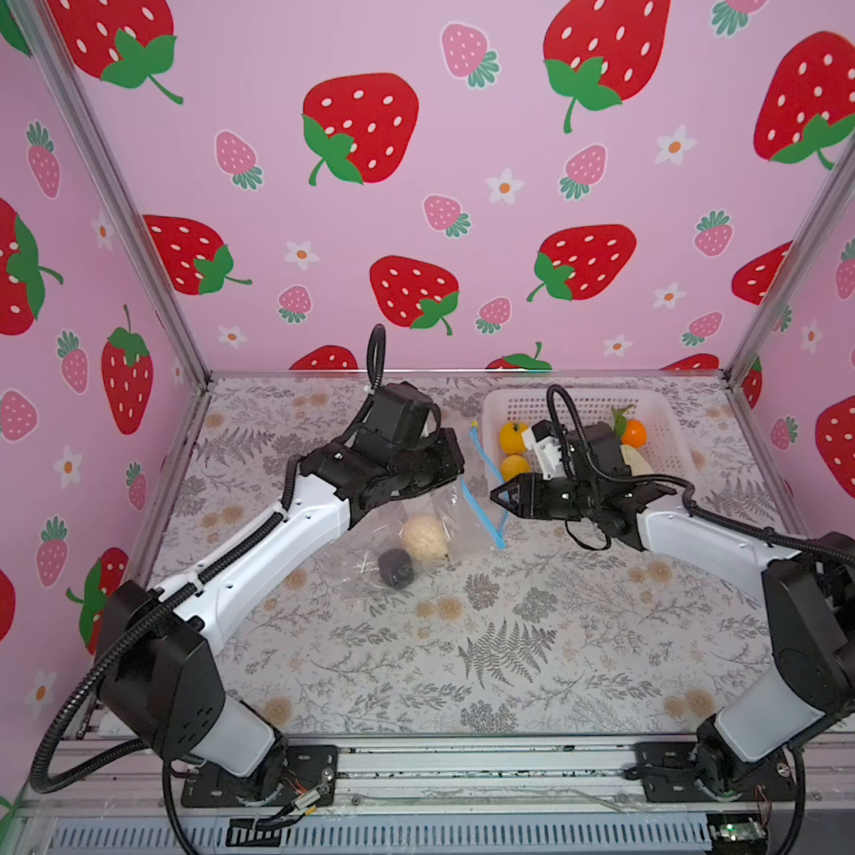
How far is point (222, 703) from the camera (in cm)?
48.3
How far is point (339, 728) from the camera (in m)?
0.797
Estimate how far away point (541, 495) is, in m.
0.808
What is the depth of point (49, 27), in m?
0.757
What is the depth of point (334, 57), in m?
0.809
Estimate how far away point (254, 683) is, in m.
0.836
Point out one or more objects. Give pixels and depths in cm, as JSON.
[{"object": "green leaf toy", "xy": [622, 423], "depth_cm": 106.7}]
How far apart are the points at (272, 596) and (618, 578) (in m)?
0.574
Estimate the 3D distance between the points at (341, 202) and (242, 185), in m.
0.165
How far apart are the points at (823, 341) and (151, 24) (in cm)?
118.3
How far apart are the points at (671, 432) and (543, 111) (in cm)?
57.9
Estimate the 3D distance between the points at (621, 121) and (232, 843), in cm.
117.1
